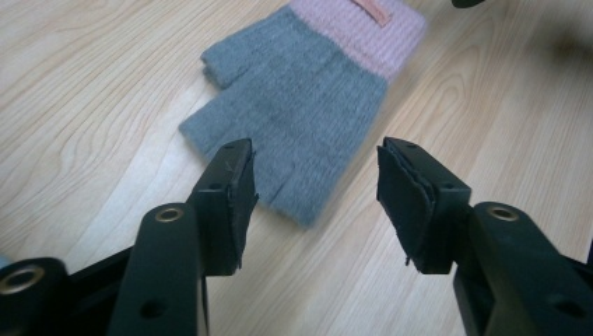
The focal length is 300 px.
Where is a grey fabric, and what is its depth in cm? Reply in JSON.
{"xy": [301, 101], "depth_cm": 17.7}
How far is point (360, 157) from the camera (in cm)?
18.9
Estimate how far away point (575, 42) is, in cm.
25.2
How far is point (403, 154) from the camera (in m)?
0.094
